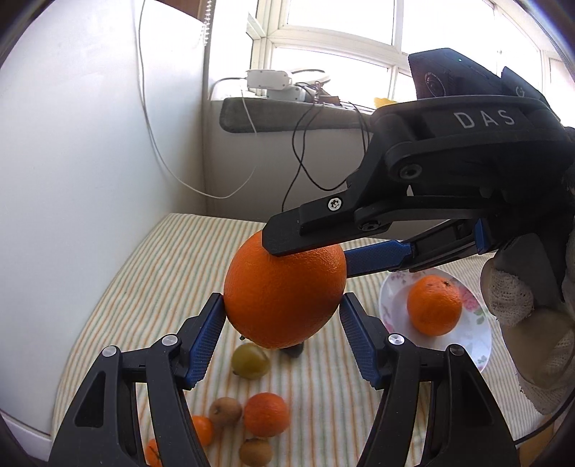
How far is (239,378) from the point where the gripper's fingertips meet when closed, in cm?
10.5

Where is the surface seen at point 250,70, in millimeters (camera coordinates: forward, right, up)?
(414, -80, 405)

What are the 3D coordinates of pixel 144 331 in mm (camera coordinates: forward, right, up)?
(182, -146, -99)

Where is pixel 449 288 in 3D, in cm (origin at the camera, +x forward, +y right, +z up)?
(18.5, 18.1, -5.5)

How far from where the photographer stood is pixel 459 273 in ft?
0.965

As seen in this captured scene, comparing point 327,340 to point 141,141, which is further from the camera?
point 141,141

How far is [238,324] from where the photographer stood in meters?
0.102

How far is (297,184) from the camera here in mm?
500

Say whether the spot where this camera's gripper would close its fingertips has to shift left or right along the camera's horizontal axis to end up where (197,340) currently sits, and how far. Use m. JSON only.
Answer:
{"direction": "left", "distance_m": 0.033}

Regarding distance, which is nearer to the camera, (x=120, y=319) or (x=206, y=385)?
(x=206, y=385)

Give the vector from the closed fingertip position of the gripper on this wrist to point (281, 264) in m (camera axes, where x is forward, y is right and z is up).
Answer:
(-0.036, -0.001, 0.023)

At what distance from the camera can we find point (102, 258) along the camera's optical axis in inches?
8.13

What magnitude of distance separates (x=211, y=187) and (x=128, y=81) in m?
0.362

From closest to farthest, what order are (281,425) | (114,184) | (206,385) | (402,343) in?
(402,343) → (281,425) → (206,385) → (114,184)

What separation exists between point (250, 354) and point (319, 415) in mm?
83

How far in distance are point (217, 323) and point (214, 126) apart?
0.471m

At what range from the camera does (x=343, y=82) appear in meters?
0.948

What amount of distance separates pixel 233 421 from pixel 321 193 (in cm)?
47.3

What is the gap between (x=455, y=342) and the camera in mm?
188

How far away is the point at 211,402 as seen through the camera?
0.141 m

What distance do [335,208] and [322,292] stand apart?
0.136ft

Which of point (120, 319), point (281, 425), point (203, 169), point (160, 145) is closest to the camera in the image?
point (281, 425)

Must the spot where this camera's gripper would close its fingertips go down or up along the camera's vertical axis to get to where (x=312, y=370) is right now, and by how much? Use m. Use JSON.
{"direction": "down", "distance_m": 0.090}

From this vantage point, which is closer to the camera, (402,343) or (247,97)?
(402,343)

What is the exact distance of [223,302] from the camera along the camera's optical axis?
0.108m

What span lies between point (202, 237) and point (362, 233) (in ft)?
0.926

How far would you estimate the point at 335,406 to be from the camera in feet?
0.481
